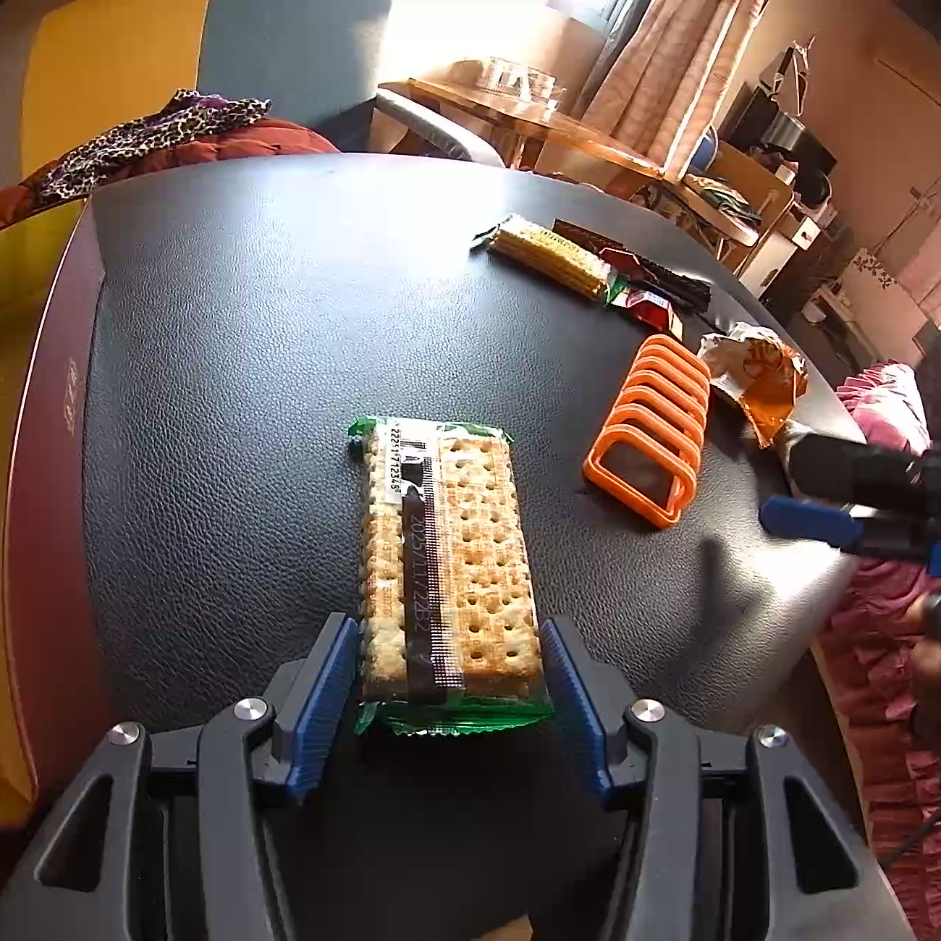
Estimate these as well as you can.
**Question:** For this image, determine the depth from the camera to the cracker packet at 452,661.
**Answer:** 108 mm

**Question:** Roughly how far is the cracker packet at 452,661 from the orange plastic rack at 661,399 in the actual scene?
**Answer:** 158 mm

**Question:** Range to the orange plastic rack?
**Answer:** 191 mm

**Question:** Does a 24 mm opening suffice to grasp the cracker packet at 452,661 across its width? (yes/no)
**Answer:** No

